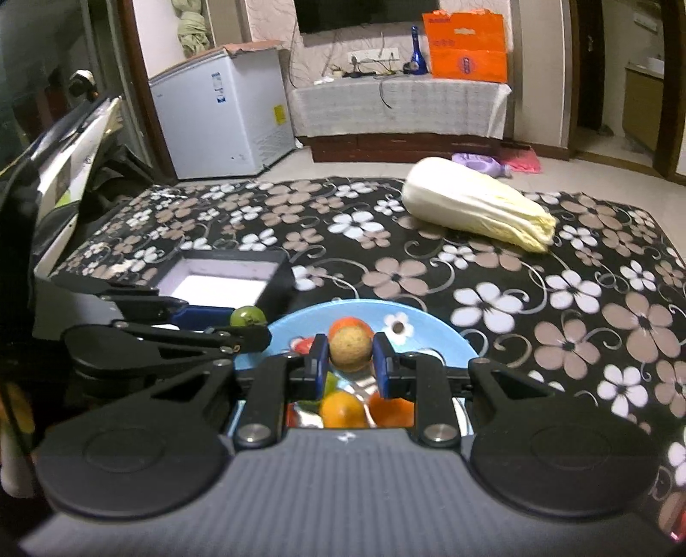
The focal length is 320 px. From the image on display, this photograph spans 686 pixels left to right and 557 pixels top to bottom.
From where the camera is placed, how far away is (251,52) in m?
1.568

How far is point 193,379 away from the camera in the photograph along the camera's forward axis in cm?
7.7

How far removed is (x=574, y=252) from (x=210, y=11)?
2.759 metres

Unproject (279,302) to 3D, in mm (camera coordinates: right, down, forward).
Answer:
(-69, 39, 317)

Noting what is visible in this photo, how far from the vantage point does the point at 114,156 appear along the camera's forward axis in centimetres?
107.6

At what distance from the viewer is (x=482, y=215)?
0.351 metres

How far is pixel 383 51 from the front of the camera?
5.623 feet

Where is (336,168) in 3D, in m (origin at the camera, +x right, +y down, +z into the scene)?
(-0.069, -0.570, 1.859)

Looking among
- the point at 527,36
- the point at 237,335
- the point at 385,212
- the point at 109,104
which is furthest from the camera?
the point at 527,36

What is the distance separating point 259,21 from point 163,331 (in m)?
2.481

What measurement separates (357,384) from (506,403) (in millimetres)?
192

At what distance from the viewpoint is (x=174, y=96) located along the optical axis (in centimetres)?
169.2

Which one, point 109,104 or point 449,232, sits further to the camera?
point 109,104

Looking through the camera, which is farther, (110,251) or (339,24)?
(339,24)

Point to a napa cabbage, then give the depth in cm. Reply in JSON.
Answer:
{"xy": [476, 208], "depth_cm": 35.0}

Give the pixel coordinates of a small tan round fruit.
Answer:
(350,348)

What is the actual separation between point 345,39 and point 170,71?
1183mm

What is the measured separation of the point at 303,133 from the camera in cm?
225.4

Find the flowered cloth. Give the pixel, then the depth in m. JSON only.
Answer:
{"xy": [535, 300], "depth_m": 0.285}

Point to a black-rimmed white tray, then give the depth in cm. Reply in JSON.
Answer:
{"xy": [223, 280], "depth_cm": 37.7}

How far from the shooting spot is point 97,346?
0.342ft
